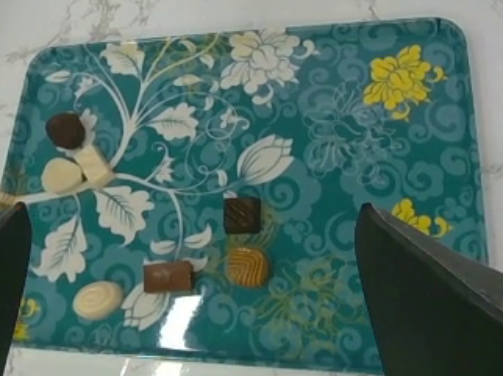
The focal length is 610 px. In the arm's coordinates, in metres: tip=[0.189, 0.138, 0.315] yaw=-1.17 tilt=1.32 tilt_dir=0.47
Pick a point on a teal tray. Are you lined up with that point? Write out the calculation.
Teal tray: at (322, 120)
Where the gripper would land, going straight down: (320, 351)
Offset right in the picture ≈ 0.018 m
Offset up in the picture ≈ 0.170 m
Picture right, in the arm's axes = (cos(yaw), sin(yaw)) = (cos(-1.17), sin(-1.17)) = (0.390, -0.921)
Picture up, in the arm's axes = (-sin(yaw), cos(yaw)) = (0.921, 0.390)
Move = offset right × picture right + offset up × picture up = 0.018 × (0.390, -0.921) + 0.170 × (0.921, 0.390) = (0.164, 0.050) m
Goal = tip + move = (0.189, 0.138) + (0.164, 0.050) = (0.353, 0.188) m
Length of the move = √(0.164² + 0.050²) = 0.171 m
Lined up (within 0.02 m)? 0.171 ≥ 0.02, so no
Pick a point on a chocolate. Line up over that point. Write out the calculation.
Chocolate: at (66, 131)
Where the gripper would land, going straight down: (320, 351)
Offset right in the picture ≈ -0.192 m
Offset up in the picture ≈ 0.181 m
Picture right, in the arm's axes = (cos(yaw), sin(yaw)) = (cos(-1.17), sin(-1.17)) = (0.390, -0.921)
Picture up, in the arm's axes = (-sin(yaw), cos(yaw)) = (0.921, 0.390)
Move = offset right × picture right + offset up × picture up = -0.192 × (0.390, -0.921) + 0.181 × (0.921, 0.390) = (0.092, 0.247) m
Goal = tip + move = (0.189, 0.138) + (0.092, 0.247) = (0.281, 0.385) m
Length of the move = √(0.092² + 0.247²) = 0.264 m
Already lined up (within 0.02 m)? 0.264 ≥ 0.02, so no
